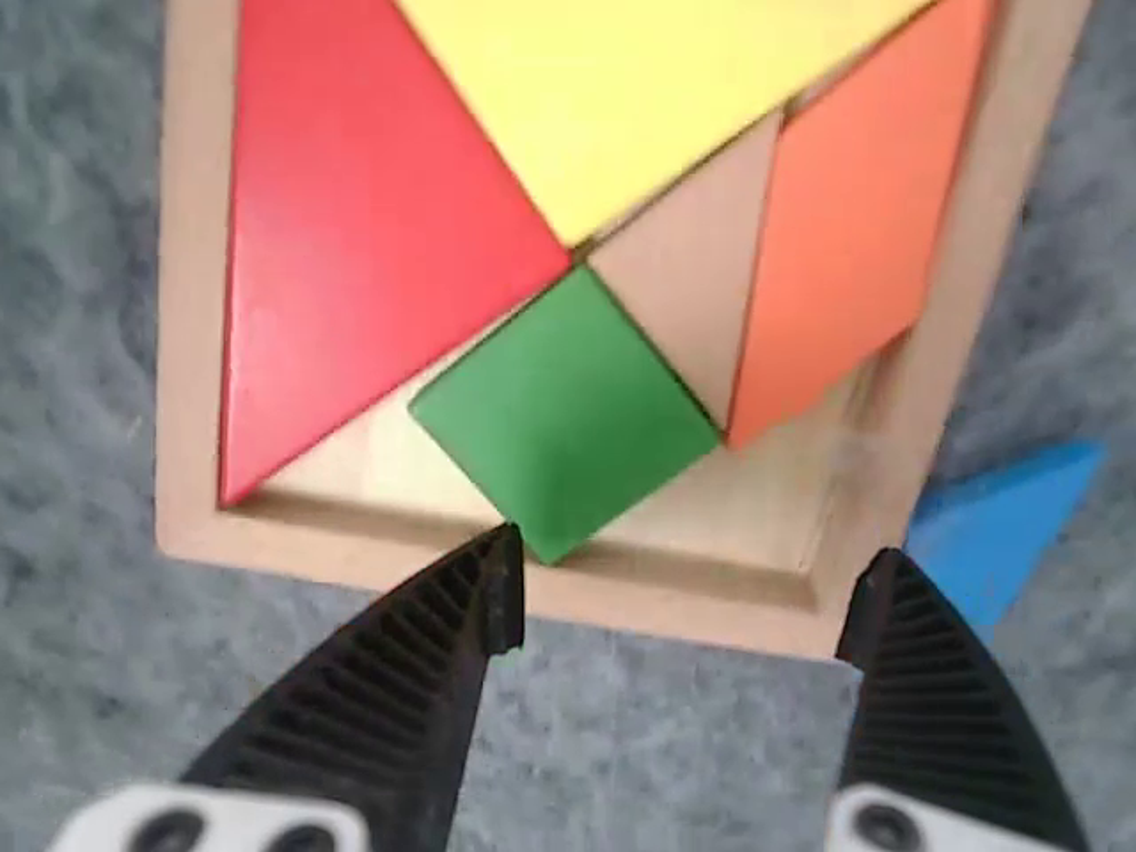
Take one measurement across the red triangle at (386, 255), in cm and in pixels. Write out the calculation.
True size ≈ 5.3 cm
Edges: (228, 249), (568, 263)
Size in pixels = √((568 - 228)² + (263 - 249)²) = 340 px
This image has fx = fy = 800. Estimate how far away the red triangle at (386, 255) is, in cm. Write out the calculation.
Distance from the camera = focal length · true size / size in pixels = 800 · 5.3 / 340 = 12.5 cm
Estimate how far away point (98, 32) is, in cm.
12.1
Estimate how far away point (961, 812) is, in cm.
7.6
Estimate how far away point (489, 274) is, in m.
0.13
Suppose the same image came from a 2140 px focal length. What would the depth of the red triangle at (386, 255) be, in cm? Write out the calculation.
Distance from the camera = focal length · true size / size in pixels = 2140 · 5.3 / 340 = 33.4 cm
